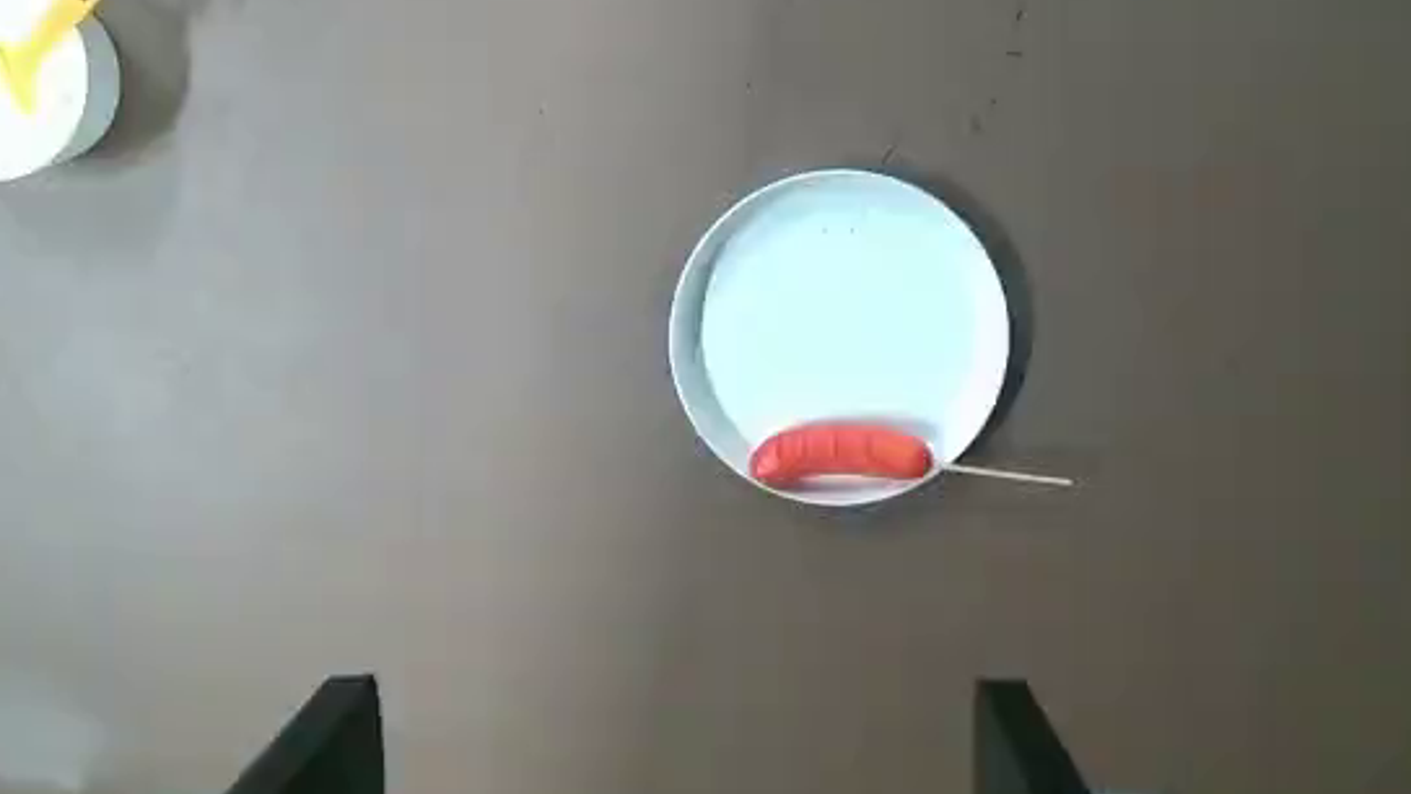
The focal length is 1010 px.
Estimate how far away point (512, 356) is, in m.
0.575
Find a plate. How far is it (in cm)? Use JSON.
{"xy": [836, 294], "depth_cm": 55.5}
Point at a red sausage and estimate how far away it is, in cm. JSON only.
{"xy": [872, 450], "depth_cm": 54.1}
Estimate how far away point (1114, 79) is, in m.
0.534
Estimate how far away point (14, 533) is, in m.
0.608
